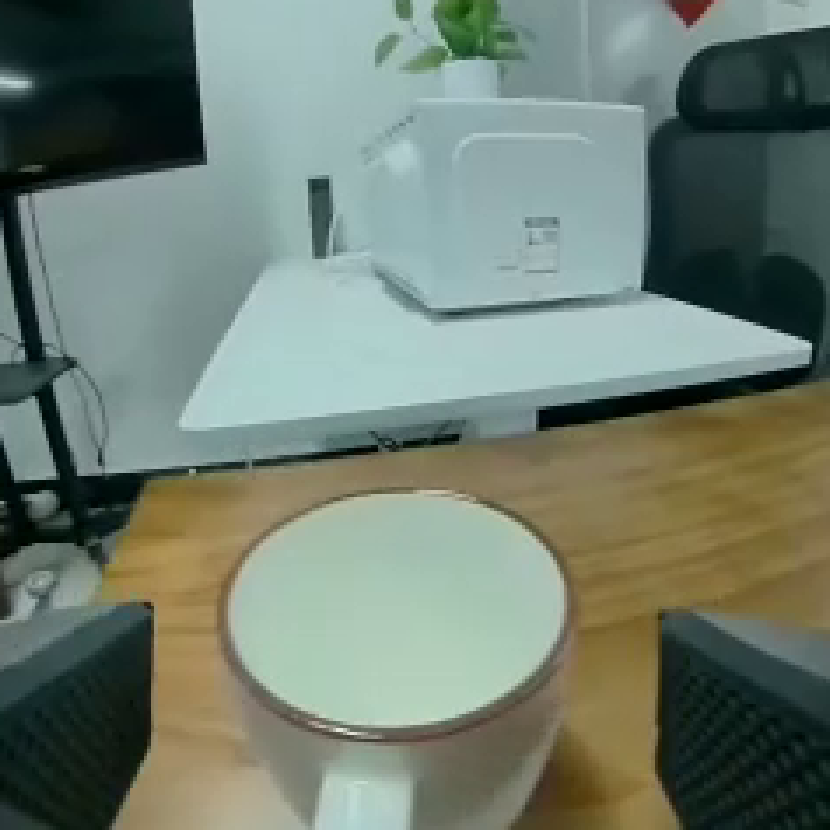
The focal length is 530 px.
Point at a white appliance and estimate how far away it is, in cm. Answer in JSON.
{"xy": [492, 201], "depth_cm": 58.5}
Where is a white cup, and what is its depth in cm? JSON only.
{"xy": [397, 632], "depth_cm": 9.3}
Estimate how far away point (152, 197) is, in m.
1.39
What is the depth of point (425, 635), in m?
0.09
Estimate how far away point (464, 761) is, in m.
0.08
